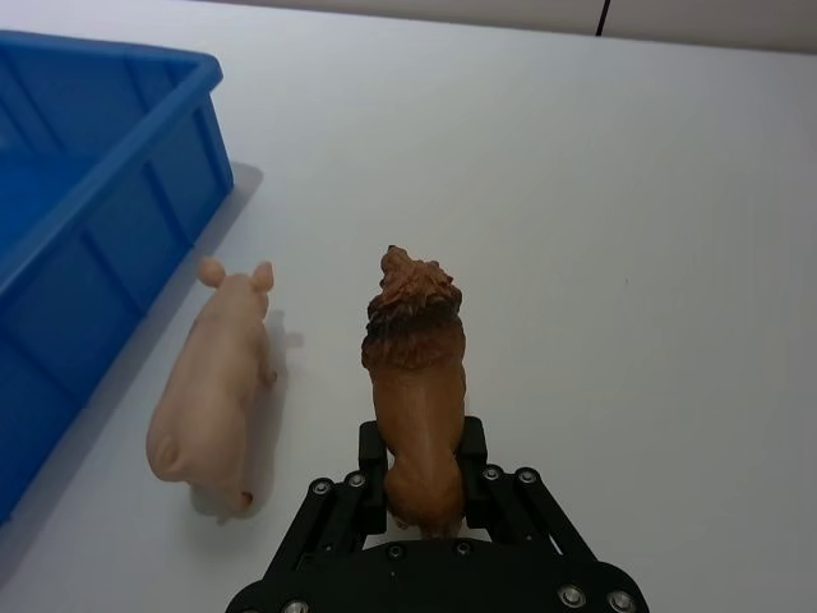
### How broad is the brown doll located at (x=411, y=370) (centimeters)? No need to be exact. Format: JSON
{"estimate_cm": 3}

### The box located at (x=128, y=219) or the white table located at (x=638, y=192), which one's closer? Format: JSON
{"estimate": "box"}

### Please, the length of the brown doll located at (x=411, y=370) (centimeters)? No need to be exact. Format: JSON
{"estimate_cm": 8}

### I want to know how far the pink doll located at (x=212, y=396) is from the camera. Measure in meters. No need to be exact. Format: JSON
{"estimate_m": 0.16}

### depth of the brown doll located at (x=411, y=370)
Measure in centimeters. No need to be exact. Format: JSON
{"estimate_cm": 15}

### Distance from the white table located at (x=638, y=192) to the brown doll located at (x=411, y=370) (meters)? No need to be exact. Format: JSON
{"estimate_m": 0.22}

